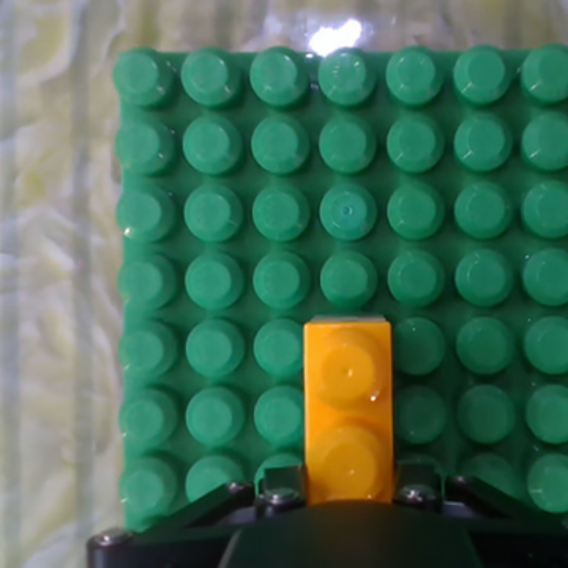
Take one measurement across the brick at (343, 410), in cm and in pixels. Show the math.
Physical size ≈ 3.1 cm
Edge pixels: (305, 411), (394, 409)
Size in the image = sqrt((394 - 305)^2 + (411 - 409)^2) = 89 px
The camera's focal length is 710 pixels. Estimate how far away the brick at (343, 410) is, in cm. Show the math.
Depth = focal length * physical size / size in the image = 710 * 3.1 / 89 = 24.7 cm
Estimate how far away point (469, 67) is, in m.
0.327
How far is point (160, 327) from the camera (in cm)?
33.3
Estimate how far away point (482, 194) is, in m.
0.328
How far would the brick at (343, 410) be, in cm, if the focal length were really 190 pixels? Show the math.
Depth = focal length * physical size / size in the image = 190 * 3.1 / 89 = 6.6 cm
